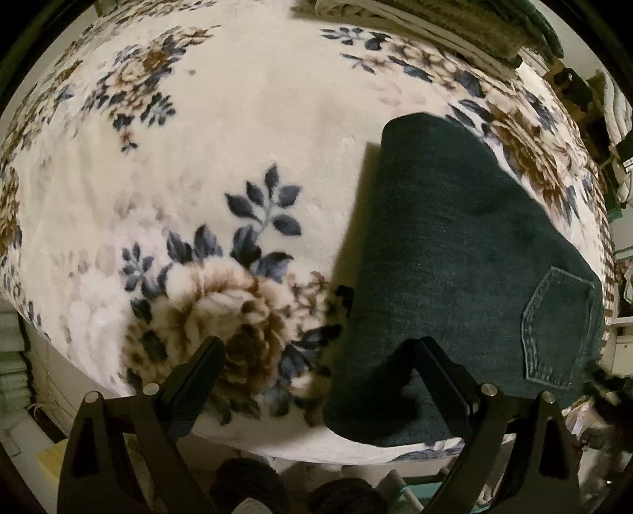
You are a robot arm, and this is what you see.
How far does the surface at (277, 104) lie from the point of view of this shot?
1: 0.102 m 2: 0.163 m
2

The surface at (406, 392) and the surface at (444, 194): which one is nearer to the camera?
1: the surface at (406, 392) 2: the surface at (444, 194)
1

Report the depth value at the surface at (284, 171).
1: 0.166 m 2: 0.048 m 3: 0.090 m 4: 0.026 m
1

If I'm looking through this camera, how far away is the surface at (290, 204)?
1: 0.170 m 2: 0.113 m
1

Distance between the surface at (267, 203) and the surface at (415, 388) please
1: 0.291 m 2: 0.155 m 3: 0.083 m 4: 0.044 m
2

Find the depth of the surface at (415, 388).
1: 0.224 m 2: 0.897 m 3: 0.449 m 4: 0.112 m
4

